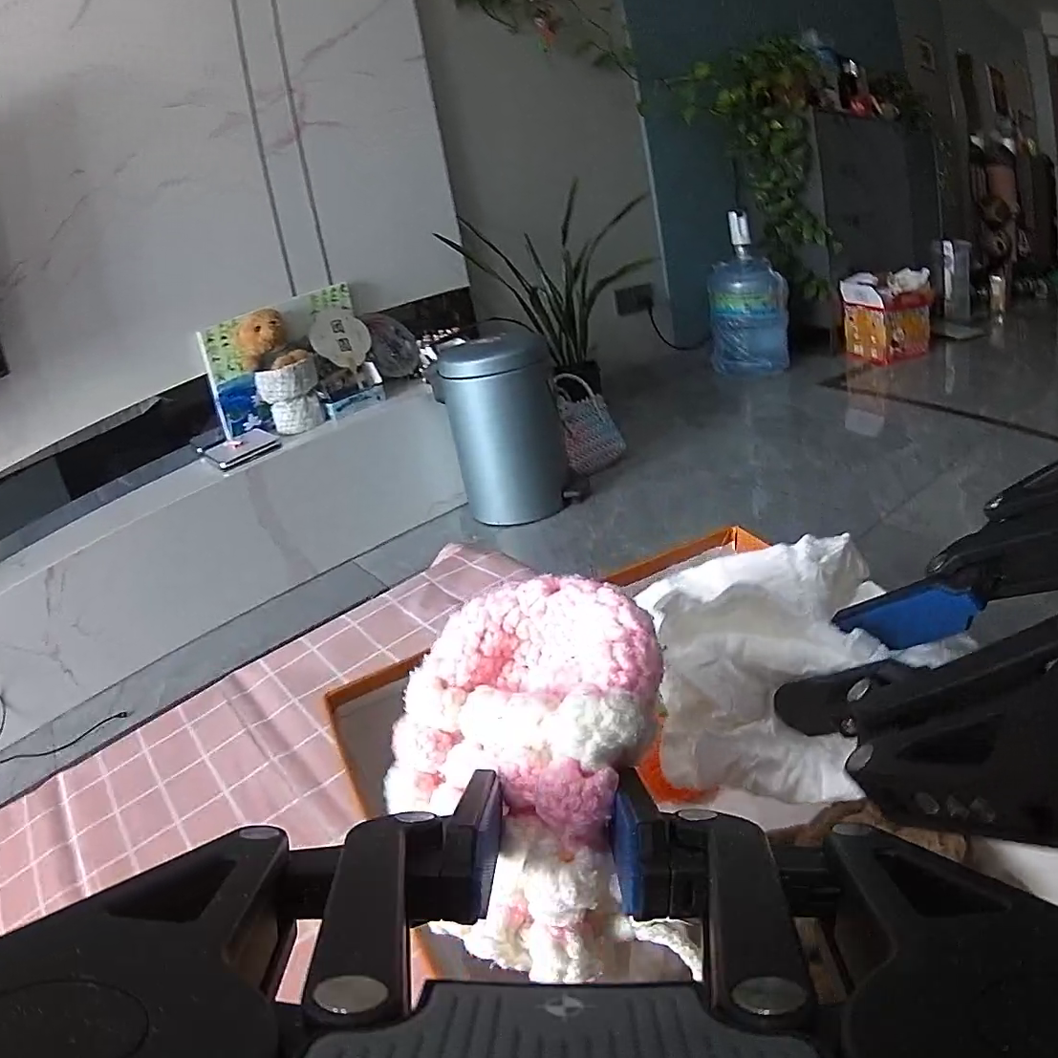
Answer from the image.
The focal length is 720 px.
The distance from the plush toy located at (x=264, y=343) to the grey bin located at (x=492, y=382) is 0.54 m.
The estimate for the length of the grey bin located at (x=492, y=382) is 0.43 m.
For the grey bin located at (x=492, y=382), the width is 0.24 m.
